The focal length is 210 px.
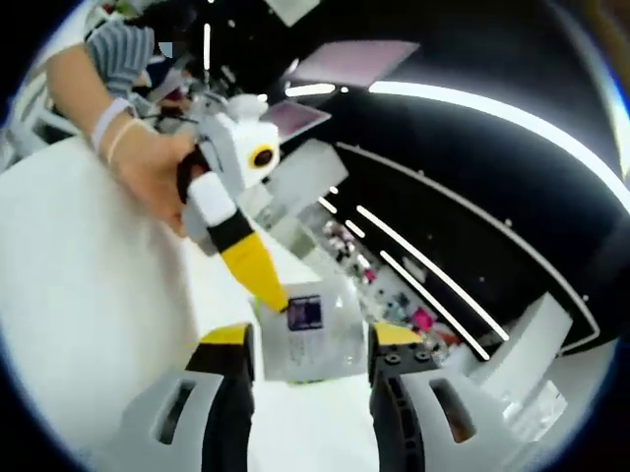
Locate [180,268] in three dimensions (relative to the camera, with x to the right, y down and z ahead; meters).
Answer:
(-0.120, 0.031, 0.160)

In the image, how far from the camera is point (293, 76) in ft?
2.627

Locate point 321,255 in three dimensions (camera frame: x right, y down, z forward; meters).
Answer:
(0.115, 0.286, 2.906)

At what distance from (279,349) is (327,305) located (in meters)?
0.041

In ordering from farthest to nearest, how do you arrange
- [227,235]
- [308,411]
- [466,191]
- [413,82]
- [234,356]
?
[466,191] > [413,82] > [308,411] > [227,235] > [234,356]

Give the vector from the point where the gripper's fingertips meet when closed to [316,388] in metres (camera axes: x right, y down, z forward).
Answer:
(-0.008, 0.112, 0.054)

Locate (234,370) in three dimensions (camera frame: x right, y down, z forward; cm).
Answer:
(-3.0, 5.1, 6.3)

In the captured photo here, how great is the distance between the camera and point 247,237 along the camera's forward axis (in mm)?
112

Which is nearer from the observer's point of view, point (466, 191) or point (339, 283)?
point (339, 283)

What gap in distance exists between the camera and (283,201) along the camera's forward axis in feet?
13.203

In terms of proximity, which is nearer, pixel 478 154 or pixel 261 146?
pixel 261 146

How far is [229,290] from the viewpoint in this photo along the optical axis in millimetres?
211

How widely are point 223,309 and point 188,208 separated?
4.02 inches

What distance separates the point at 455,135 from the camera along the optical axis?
1.777m

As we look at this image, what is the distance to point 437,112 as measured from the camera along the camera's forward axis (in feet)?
5.777

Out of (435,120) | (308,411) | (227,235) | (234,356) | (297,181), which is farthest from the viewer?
(297,181)

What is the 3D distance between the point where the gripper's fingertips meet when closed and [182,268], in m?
0.138

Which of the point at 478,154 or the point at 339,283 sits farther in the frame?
the point at 478,154

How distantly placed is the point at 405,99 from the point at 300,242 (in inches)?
102.16

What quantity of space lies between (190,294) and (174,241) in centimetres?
6.6

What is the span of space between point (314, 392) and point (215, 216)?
19.5 cm

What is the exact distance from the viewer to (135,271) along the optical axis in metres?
0.106

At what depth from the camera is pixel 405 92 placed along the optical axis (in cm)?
165.3

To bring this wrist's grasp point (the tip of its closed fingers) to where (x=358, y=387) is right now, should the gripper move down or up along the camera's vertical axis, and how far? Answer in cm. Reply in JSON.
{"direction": "down", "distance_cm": 18.7}

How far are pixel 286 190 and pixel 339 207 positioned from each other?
1.641m

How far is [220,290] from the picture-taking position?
0.640 feet

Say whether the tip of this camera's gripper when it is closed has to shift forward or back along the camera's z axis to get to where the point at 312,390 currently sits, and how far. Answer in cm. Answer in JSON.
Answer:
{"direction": "forward", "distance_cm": 4.6}
